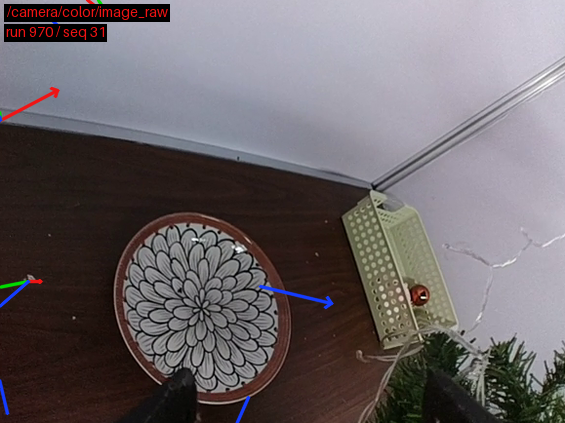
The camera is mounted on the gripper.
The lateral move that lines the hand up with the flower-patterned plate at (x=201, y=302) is 11.8 cm left.
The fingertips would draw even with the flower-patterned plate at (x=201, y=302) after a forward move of 20.5 cm.
